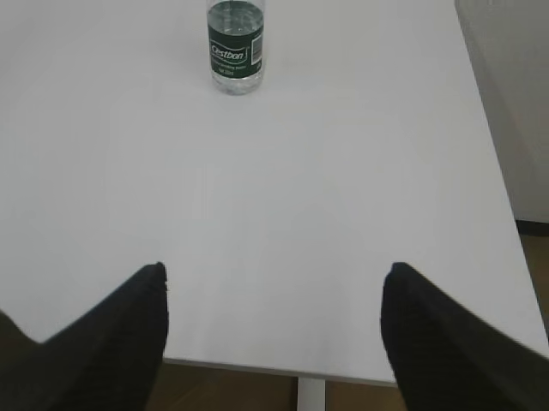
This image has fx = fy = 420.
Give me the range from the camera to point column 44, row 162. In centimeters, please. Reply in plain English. I'd say 41.1 centimeters.
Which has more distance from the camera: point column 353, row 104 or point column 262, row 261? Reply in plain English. That would be point column 353, row 104.
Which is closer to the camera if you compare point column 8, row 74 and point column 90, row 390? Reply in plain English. Looks like point column 90, row 390.
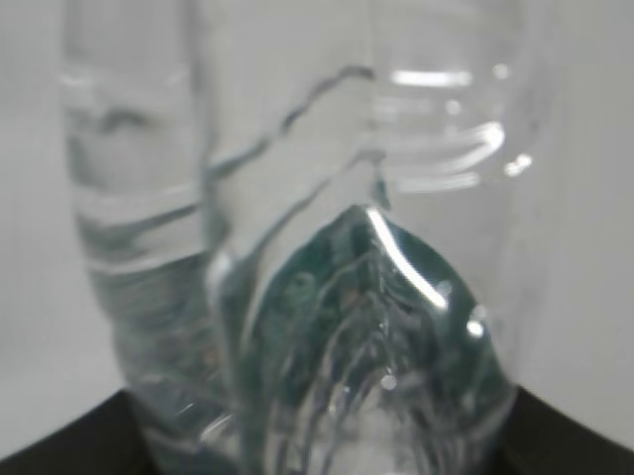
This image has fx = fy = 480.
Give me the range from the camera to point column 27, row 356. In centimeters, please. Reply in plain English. I'd say 27.8 centimeters.
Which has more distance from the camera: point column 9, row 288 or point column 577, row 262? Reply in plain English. That would be point column 577, row 262.
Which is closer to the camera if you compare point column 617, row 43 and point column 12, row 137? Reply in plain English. Looks like point column 12, row 137.
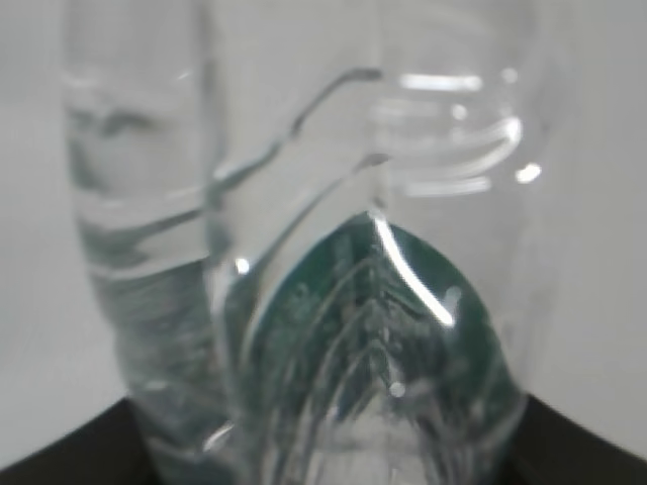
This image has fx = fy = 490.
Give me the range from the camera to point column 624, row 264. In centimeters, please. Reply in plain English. I'd say 26.7 centimeters.
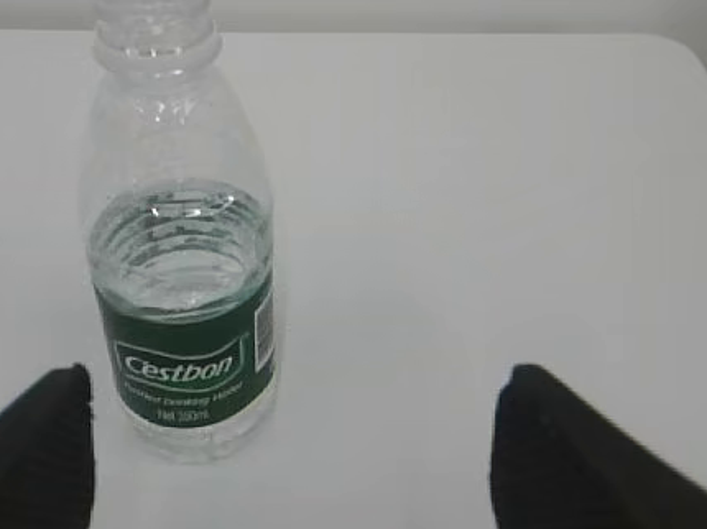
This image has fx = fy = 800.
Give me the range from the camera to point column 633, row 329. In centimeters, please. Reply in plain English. I'd say 36.1 centimeters.
